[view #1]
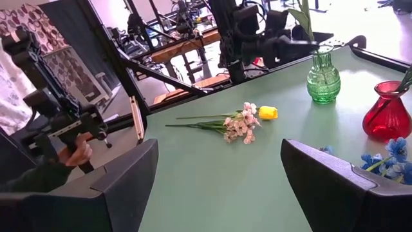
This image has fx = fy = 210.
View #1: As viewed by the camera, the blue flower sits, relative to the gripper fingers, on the right.
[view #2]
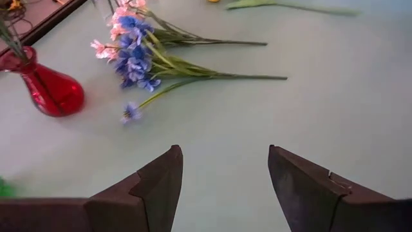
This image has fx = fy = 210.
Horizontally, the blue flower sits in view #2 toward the left.
